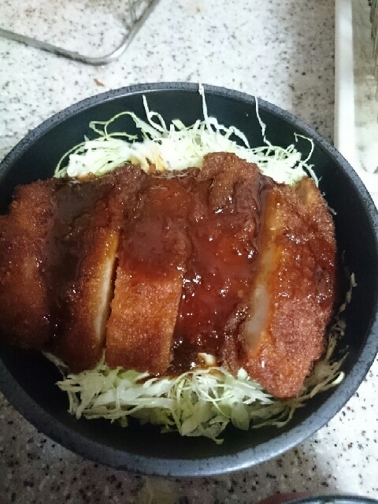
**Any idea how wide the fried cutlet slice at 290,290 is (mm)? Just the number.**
33

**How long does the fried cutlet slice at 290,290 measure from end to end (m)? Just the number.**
0.092

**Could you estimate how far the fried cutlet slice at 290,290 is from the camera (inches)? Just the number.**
11.7

